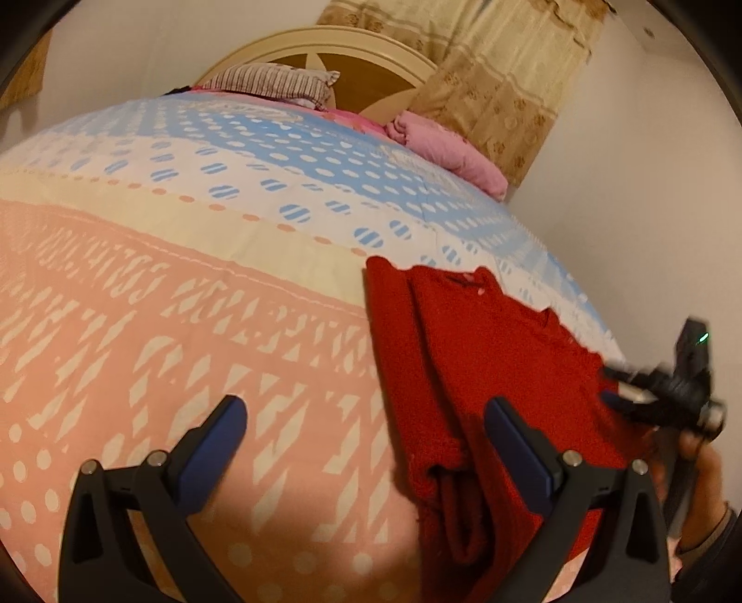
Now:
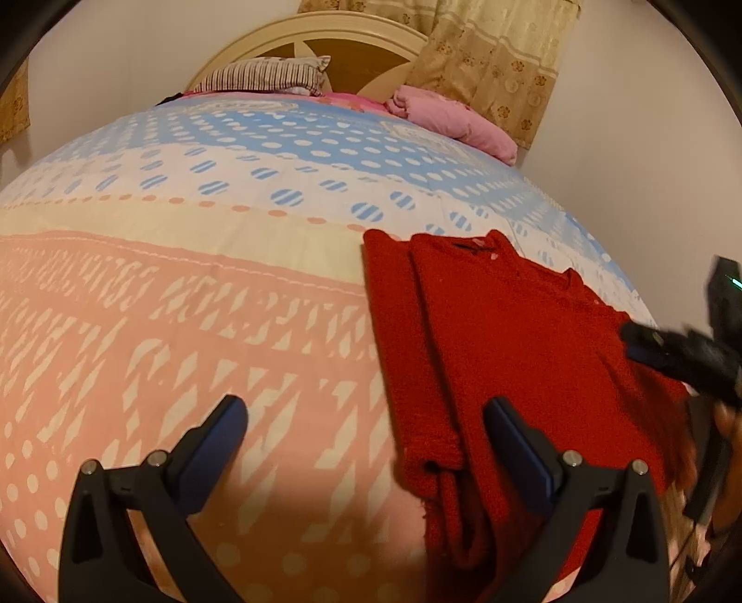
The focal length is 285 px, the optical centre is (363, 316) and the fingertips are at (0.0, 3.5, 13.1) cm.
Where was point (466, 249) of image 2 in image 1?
[457, 283]
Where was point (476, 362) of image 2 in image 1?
[469, 386]
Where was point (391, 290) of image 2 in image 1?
[392, 315]
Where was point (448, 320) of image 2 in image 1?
[445, 346]
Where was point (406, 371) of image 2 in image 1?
[408, 388]
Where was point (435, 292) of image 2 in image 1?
[433, 320]
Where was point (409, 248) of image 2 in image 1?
[408, 277]
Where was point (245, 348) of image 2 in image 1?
[257, 356]
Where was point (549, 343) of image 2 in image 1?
[526, 376]
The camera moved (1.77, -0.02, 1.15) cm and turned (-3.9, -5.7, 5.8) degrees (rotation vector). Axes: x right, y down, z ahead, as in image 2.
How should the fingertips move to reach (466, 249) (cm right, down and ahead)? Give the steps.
Same point in image 1: (457, 283)
Lens distortion: too large to triangulate
Depth ≈ 22.3 cm
Right of the camera ≈ 8.6 cm
Down from the camera ≈ -5.6 cm
From the fingertips = (right, down, depth) - fingertips = (8.6, -5.6, 22.3) - (0.0, 3.5, 13.1) = (8.6, -9.1, 9.2) cm
Would closing now pinch that exact spot? no
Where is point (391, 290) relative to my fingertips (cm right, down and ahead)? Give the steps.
Same point in image 1: (392, 315)
Lens distortion: small
With the camera's turn undone = (392, 315) rotated by (3.9, 5.7, -5.8) degrees = (420, 291)
Shift in x = 420 - 391 = 29 px
Pixels from centre = 420 - 363 = 57 px
Depth = (focal length * move right - pixels from centre * move ahead) / shift = (285 * 1.77 - 57 * 1.15) / 29 = (504.45 - 65.55) / 29 = 438.9 / 29 = 15.1 cm
Right of the camera = (x - centre x) * depth / focal length = (391 - 363) * 15.1 / 285 = 1.5 cm
Down from the camera = (y - centre y) * depth / focal length = (290 - 316) * 15.1 / 285 = -1.4 cm
From the fingertips = (right, down, depth) - fingertips = (1.5, -1.4, 15.1) - (0.0, 3.5, 13.1) = (1.5, -4.9, 2.0) cm
Would closing now pinch that exact spot? no
